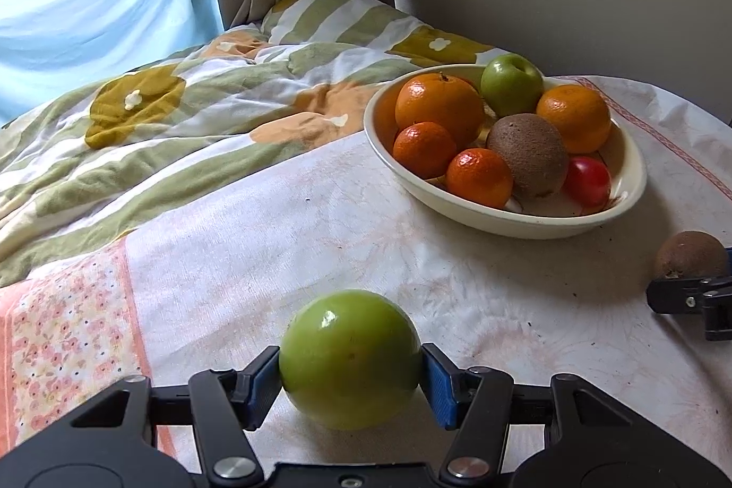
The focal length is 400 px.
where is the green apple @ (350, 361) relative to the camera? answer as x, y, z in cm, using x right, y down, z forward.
(0.0, 2.9, 11.6)
